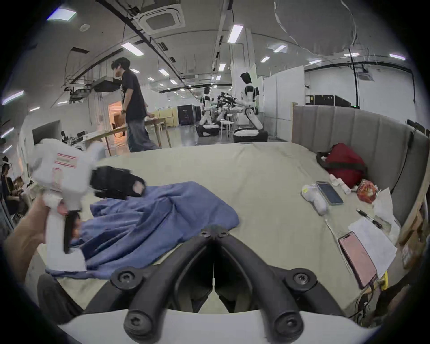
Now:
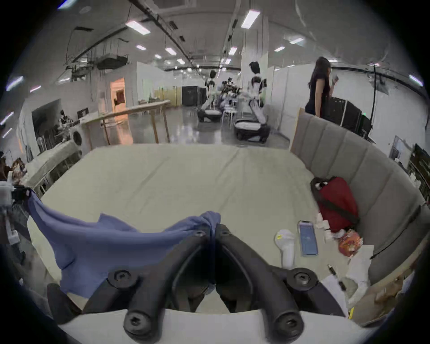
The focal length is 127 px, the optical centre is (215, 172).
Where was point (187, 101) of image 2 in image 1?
[183, 120]
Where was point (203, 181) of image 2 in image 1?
[221, 165]
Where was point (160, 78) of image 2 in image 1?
[155, 101]
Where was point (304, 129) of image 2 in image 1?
[299, 118]
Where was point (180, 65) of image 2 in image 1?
[173, 86]
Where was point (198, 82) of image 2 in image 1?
[192, 101]
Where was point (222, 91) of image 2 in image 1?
[218, 105]
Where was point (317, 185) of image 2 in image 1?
[322, 157]
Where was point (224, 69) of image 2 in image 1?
[215, 86]
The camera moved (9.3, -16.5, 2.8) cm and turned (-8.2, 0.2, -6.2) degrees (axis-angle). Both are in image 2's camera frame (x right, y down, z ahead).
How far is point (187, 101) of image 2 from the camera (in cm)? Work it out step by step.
In image 1: (183, 120)
Lens distortion: too large to triangulate
Depth by eye ≈ 647.8 cm
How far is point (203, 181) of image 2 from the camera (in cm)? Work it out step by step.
In image 1: (221, 165)
Lens distortion: small
Corrected for the turn = (221, 165) rotated by (8.2, -0.2, 6.2) degrees = (222, 147)
Disparity in y = 147 - 181 = -34 px
Pixels from centre = 147 - 172 = -25 px
Depth = (focal length · move down - pixels from centre · move ahead) / disparity = (127 · (-16.5) - (-25) · 2.8) / (-34) = (-2095.5 - (-70)) / (-34) = -2025.5 / (-34) = 59.6 cm
